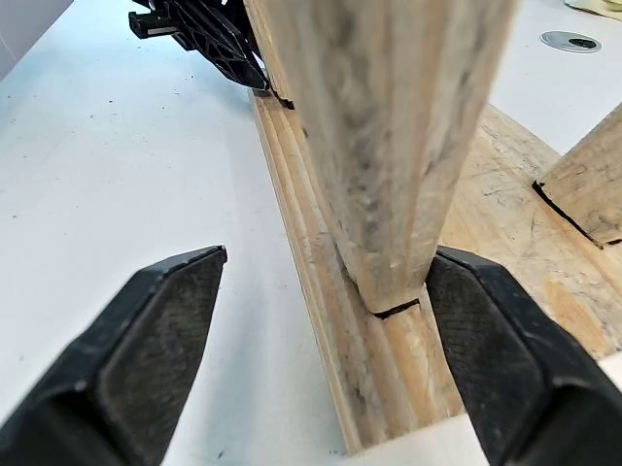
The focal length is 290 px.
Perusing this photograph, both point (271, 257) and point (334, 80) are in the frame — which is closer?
point (334, 80)

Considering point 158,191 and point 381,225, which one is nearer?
point 381,225

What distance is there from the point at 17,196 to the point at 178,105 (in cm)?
12.8

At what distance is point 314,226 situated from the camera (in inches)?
5.65

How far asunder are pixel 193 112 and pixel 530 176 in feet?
0.764

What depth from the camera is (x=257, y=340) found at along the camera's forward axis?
0.388ft

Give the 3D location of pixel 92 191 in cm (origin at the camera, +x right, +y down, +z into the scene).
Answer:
(-13.7, -3.2, 18.1)

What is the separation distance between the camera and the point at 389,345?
102 mm

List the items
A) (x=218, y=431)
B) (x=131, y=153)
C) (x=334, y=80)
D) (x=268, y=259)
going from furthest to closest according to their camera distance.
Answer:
(x=131, y=153), (x=268, y=259), (x=218, y=431), (x=334, y=80)

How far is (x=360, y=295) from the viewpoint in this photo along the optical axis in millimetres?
115

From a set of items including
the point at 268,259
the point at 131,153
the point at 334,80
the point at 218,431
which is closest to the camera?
the point at 334,80

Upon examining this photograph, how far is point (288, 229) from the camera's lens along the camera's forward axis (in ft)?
0.488

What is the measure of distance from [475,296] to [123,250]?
16.0 cm

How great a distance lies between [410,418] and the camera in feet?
0.294

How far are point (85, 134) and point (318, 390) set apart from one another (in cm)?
25.0

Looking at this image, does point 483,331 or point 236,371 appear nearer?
point 483,331

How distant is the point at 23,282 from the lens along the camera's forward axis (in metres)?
0.142

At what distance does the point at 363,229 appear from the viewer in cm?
6.4

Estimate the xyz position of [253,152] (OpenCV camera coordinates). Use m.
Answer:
(-0.042, -0.061, 0.198)

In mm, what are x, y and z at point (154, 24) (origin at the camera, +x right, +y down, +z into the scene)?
(-114, -154, 207)

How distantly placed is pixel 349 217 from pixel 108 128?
0.807ft

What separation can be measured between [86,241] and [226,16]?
165 mm

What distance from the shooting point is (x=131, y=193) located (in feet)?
0.588
